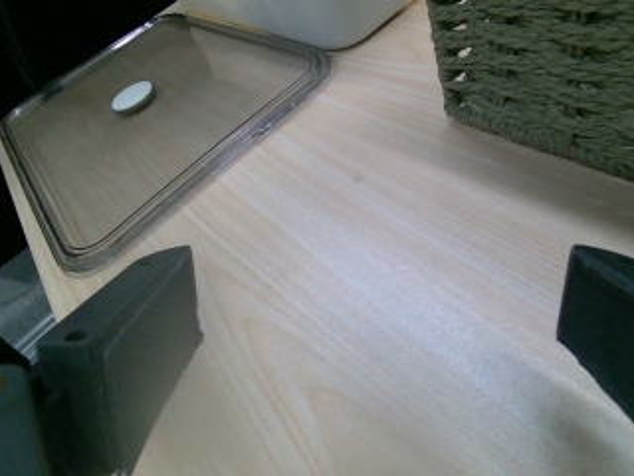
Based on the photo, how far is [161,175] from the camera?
0.265 meters

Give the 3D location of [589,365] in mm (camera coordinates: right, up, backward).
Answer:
(55, -26, -83)

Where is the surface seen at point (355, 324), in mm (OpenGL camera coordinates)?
(14, -31, -154)

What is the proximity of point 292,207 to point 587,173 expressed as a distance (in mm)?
124

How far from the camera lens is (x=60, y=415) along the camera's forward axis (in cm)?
6.3

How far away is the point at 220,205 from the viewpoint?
22.7cm

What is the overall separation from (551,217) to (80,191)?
0.280 metres

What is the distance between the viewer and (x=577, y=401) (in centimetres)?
11.3

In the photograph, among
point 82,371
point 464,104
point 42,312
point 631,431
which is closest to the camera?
point 82,371

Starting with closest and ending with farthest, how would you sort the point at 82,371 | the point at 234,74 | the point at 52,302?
the point at 82,371 < the point at 52,302 < the point at 234,74

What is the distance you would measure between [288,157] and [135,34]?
338 mm

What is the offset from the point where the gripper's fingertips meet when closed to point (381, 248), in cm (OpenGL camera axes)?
(1.1, 0.4, -5.8)

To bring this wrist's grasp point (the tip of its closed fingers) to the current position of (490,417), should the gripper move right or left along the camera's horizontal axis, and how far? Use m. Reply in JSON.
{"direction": "right", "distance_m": 0.035}

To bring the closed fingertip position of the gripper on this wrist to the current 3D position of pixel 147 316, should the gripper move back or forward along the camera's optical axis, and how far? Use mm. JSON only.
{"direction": "back", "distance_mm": 34}

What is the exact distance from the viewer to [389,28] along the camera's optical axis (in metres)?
0.276

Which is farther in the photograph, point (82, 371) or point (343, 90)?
point (343, 90)

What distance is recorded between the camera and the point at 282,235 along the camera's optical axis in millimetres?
196

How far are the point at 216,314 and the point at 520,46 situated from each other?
0.154m

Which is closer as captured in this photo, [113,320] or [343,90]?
[113,320]

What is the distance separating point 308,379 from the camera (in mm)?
148

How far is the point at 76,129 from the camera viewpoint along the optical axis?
35.9cm

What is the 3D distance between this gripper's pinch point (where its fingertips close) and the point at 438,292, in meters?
0.048

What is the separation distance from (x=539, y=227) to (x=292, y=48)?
22.0 centimetres

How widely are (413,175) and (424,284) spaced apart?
5.6 centimetres

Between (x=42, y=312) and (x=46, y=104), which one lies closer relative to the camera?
(x=46, y=104)

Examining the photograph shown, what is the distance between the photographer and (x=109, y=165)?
0.977ft

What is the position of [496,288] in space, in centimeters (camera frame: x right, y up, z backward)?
(6.1, -1.7, -14.2)
